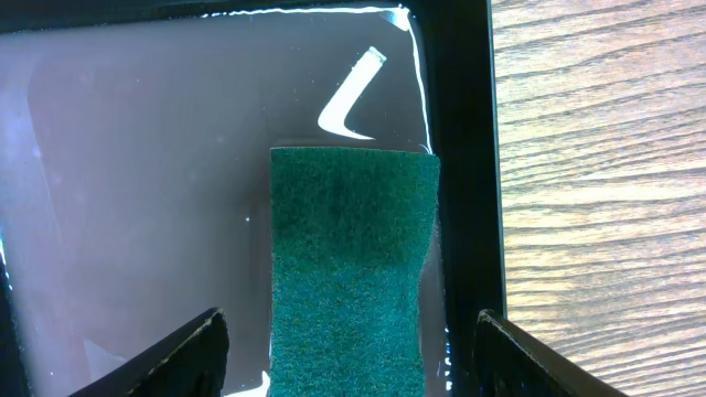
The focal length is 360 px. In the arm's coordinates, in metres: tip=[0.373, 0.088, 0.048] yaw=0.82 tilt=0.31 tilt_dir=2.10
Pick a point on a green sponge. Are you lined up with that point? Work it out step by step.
Green sponge: pixel (353, 275)
Going straight down, the gripper lands at: (342, 290)
Gap right in the picture ≈ 0.003 m
Gap up in the picture ≈ 0.006 m
Picture right, in the arm's axes = (cos(yaw), sin(yaw)) = (cos(0.82), sin(0.82)) = (0.682, 0.731)
Picture up, in the arm's axes = (-sin(yaw), cos(yaw)) = (-0.731, 0.682)
Move = gap right * picture right + gap up * picture up = 0.003 * (0.682, 0.731) + 0.006 * (-0.731, 0.682) = (-0.002, 0.006) m
New position = tip + move = (0.373, 0.088) + (-0.002, 0.006) = (0.371, 0.094) m
Length of the move = sqrt((-0.002)^2 + 0.006^2) = 0.006 m
Lined up (within 0.02 m)? 0.006 < 0.02, so yes
